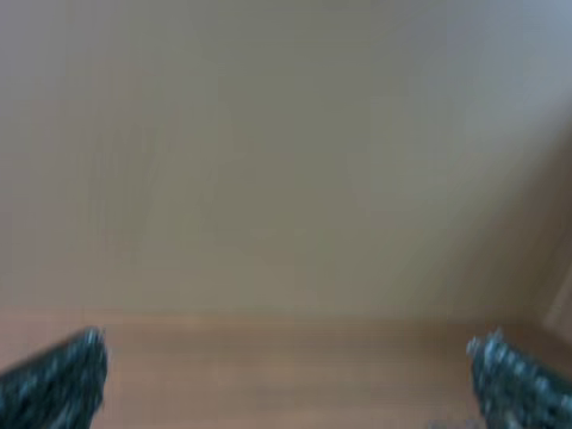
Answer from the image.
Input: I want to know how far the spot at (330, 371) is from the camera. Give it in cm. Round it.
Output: approximately 65 cm
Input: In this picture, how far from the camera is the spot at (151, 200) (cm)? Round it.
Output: approximately 63 cm
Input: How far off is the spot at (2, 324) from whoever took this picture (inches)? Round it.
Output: approximately 23 in
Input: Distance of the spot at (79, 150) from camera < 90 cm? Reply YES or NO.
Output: YES
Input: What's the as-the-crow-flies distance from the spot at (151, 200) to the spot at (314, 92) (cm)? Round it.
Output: approximately 32 cm
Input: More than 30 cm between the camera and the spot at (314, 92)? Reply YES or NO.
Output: YES
